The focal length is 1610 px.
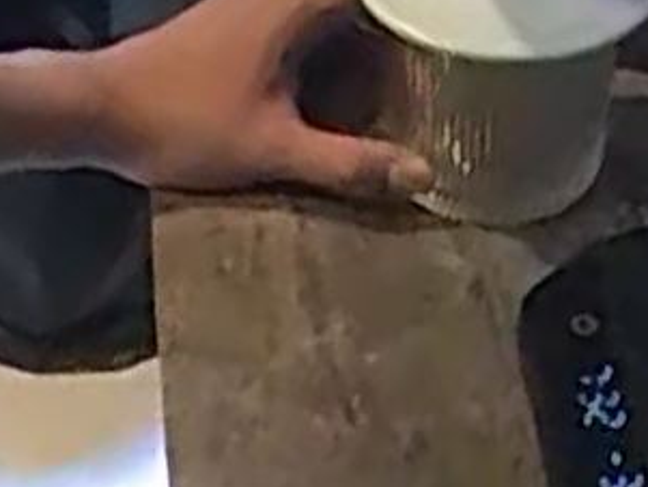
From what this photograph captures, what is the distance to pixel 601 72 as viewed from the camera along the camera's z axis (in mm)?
524

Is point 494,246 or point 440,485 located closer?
point 440,485

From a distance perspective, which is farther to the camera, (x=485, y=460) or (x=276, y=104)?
(x=276, y=104)

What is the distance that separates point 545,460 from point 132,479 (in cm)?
101.5

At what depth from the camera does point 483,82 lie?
524 mm

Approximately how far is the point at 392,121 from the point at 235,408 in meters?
0.116

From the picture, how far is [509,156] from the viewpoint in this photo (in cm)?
54.7

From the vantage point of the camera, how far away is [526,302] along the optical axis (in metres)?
0.538

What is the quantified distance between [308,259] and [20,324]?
1032 mm

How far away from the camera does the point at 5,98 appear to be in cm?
54.7

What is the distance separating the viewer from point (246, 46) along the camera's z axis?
59.7 centimetres

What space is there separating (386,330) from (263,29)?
125 mm

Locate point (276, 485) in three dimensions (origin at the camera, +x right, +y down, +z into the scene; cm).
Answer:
(-1.5, 7.4, 50.1)

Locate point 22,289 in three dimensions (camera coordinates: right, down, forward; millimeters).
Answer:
(-281, 43, 1498)

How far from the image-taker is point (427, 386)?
526 mm

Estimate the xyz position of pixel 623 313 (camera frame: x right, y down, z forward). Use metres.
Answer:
(0.102, 0.024, 0.560)

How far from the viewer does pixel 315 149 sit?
57.8 cm

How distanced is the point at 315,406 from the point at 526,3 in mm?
144

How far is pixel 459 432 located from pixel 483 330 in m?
0.042

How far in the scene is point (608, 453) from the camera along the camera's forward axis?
0.482m
